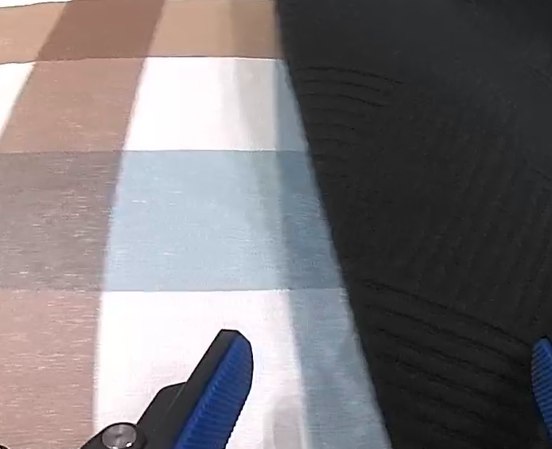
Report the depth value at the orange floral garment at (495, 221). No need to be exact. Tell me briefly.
I don't see an orange floral garment.
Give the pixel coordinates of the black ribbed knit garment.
(508, 156)
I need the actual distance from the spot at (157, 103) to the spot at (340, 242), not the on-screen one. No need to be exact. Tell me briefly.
The straight-line distance between the spot at (157, 103) and the spot at (340, 242) is 114 mm.
